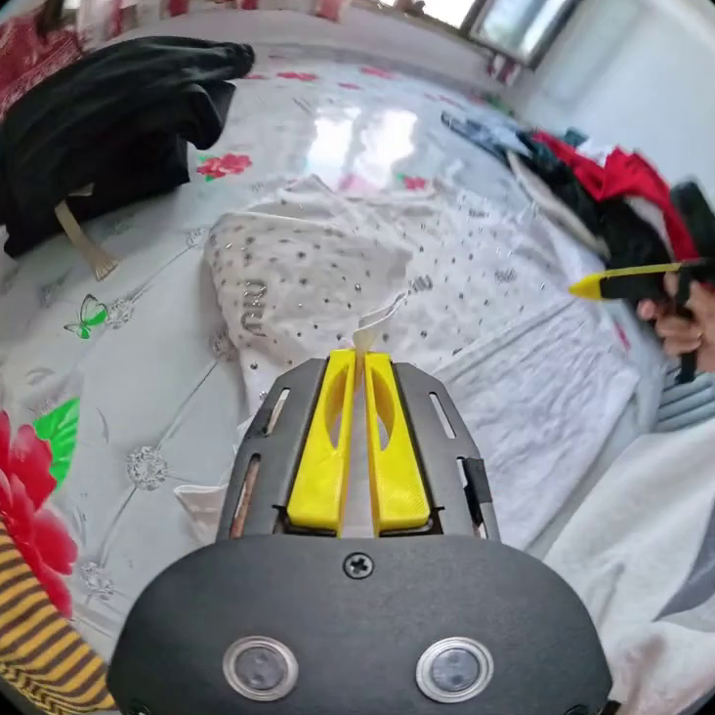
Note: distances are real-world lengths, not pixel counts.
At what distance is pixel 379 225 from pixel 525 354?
1.095ft

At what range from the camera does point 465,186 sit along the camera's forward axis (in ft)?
2.048

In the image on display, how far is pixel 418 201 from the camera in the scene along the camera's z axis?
0.506 m

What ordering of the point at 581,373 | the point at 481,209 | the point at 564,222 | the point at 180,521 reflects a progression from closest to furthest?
the point at 180,521
the point at 581,373
the point at 481,209
the point at 564,222

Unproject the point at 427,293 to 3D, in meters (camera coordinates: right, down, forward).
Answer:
(0.105, -0.097, 0.400)

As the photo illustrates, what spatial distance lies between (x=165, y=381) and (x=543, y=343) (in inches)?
22.82

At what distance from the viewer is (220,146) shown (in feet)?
1.538

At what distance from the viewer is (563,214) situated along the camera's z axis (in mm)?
697

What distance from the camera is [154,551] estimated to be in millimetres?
192

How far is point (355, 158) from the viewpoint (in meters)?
0.544

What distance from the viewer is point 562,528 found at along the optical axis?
286 mm

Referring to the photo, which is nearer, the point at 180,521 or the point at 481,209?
the point at 180,521

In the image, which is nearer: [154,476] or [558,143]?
[154,476]

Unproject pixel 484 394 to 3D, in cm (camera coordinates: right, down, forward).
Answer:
(17.5, 5.1, 35.0)

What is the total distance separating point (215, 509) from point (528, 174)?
124.8cm

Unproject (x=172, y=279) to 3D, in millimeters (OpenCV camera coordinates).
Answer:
(-251, -103, 314)

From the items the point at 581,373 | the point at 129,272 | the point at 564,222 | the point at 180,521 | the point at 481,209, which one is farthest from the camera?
the point at 564,222

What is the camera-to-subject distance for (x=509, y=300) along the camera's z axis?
0.449 metres

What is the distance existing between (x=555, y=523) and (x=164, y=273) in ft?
2.151

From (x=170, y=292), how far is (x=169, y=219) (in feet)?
0.524

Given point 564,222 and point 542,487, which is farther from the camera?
point 564,222

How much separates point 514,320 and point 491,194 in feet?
1.547

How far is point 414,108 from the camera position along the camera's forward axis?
2.925 feet
